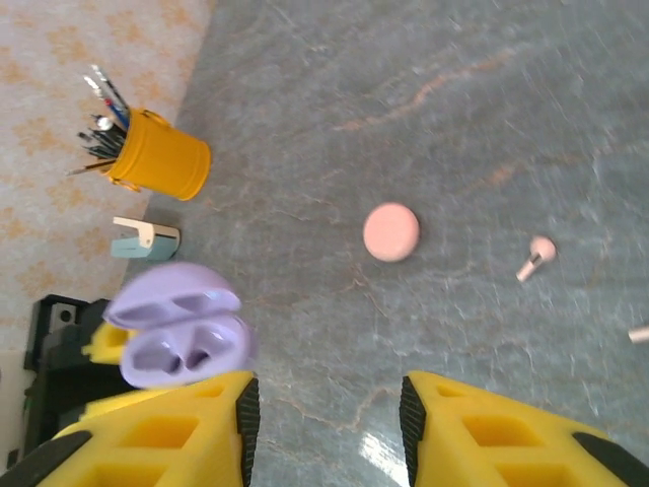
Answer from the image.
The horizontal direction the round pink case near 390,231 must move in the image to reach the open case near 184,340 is left.
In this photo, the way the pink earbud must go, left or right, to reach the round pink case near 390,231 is left.
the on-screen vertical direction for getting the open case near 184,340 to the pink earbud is up
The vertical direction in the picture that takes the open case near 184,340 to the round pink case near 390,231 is up.
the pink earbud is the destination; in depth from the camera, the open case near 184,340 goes farther
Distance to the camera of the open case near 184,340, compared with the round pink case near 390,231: closer.
